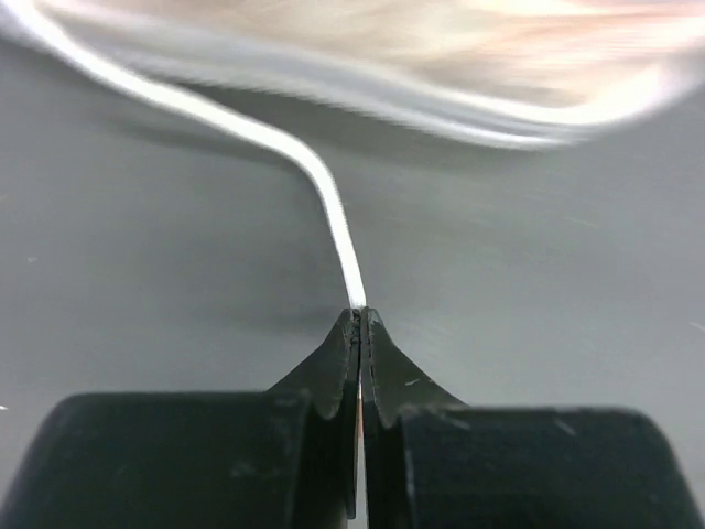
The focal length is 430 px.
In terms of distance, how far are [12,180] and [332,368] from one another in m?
0.143

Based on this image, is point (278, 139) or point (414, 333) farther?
point (414, 333)

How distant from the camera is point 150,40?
135 mm

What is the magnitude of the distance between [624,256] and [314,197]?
12.0 cm

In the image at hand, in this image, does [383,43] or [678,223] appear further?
[678,223]

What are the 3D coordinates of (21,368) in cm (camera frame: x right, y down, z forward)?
(-13.7, 4.2, 17.3)

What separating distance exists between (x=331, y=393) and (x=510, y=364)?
11.8 cm

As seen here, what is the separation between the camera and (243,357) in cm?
17.3

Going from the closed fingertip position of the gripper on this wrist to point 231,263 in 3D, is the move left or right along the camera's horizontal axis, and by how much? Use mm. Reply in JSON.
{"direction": "left", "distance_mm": 49}

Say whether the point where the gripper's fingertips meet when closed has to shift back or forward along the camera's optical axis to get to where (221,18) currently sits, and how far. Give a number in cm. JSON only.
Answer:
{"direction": "back", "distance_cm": 1.8}

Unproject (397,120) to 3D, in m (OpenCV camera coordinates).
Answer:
(0.013, -0.050, 0.149)

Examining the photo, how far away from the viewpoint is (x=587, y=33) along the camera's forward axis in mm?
133

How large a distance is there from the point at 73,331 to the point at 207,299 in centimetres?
5.7

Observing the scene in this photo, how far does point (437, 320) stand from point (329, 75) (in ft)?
0.319

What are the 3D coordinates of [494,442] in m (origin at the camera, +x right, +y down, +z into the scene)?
(0.010, 0.013, 0.032)

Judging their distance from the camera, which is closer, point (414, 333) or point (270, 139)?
point (270, 139)

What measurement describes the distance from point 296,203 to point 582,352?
12.9 centimetres

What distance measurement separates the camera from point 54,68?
0.143 meters

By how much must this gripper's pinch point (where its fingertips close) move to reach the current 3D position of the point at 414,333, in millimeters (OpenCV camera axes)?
(21, 8, 22)

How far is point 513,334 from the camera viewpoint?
6.76 inches

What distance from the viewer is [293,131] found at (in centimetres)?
15.0

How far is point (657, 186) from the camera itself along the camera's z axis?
15.6 cm

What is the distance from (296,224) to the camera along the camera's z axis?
15.8 centimetres

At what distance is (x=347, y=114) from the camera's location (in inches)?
5.83

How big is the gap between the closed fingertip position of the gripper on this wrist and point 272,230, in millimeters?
46
